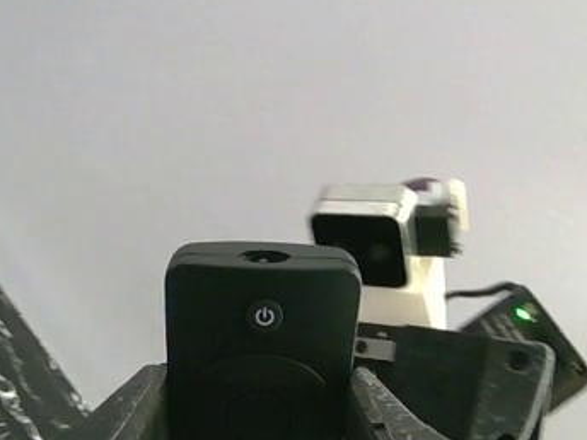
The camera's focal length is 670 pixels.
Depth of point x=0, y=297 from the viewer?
Approximately 69.4 centimetres.

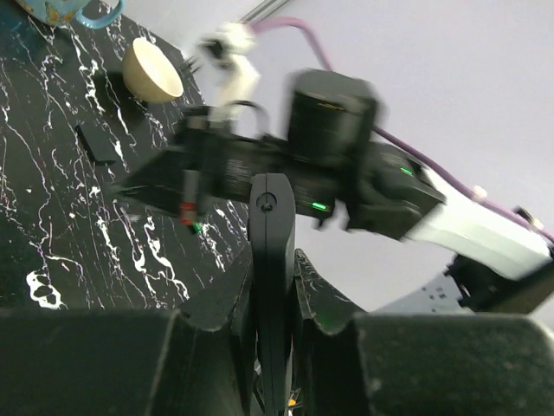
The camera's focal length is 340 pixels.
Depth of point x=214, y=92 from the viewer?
Approximately 95.0 centimetres.

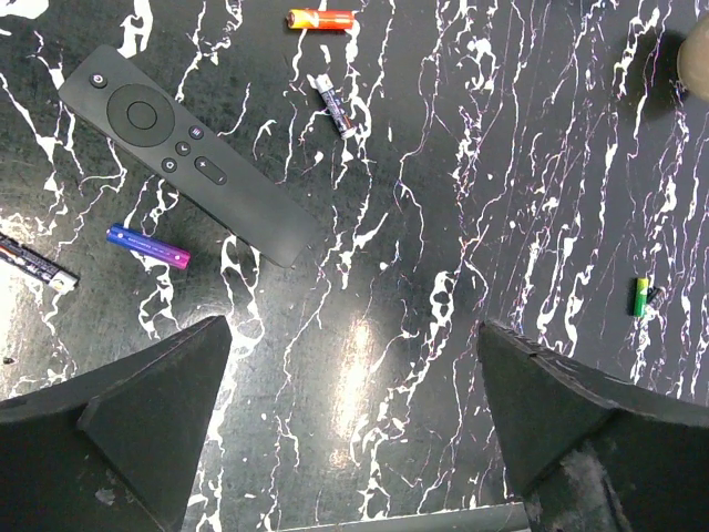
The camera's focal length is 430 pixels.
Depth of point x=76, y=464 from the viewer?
Approximately 7.0 centimetres.

